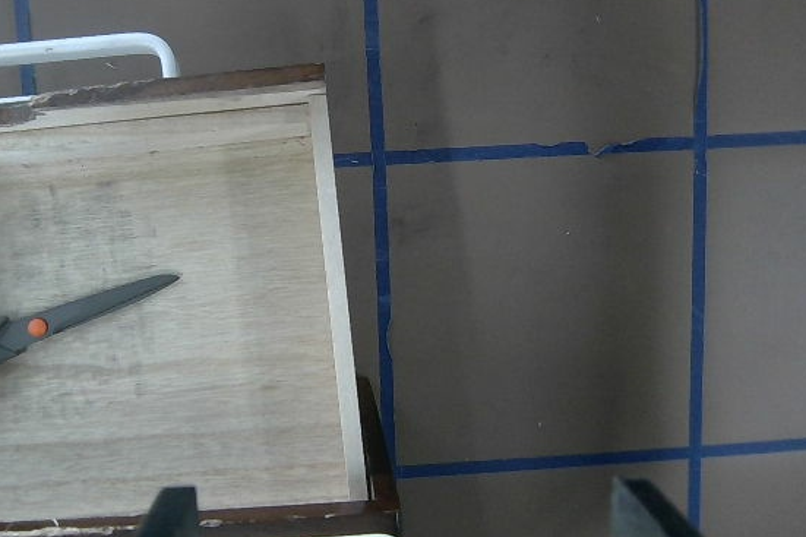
Measure how far the white bar handle at x=120, y=43 is from the gripper's fingertips.
A: 436 mm
B: 279 mm
C: 682 mm
D: 178 mm
B
